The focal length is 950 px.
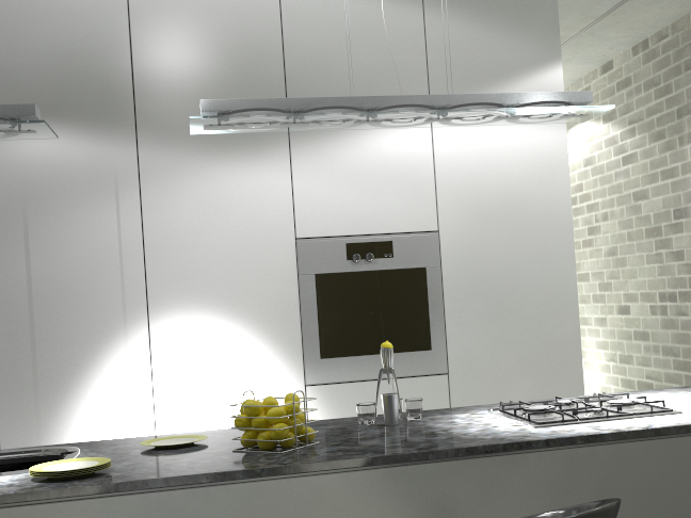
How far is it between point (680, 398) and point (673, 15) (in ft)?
10.3

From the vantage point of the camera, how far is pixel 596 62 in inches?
266

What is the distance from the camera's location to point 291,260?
4501 millimetres

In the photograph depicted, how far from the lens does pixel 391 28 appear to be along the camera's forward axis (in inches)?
182

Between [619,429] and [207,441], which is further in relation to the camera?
[207,441]

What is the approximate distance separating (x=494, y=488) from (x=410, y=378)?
192cm

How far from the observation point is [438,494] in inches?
103

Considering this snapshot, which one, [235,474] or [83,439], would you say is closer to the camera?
[235,474]

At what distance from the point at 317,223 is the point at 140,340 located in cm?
98

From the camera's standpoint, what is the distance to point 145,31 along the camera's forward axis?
14.6 ft

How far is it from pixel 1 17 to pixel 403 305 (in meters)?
2.25

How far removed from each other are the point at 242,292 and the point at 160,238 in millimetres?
450

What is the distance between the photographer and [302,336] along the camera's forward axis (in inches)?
177

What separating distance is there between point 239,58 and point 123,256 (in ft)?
3.53

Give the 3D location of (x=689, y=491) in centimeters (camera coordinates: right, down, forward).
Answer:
(102, 69, 273)

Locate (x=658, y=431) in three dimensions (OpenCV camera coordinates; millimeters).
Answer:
(922, 507, 2728)

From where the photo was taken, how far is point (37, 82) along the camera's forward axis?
14.4 ft

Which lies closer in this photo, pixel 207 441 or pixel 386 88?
pixel 207 441

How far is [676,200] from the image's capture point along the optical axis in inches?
230

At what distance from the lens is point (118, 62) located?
4.43m

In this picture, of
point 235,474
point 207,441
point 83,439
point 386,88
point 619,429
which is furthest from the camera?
point 386,88

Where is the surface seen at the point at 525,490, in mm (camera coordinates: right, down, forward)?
(512, 662, 2658)

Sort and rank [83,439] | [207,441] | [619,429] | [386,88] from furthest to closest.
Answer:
[386,88] → [83,439] → [207,441] → [619,429]
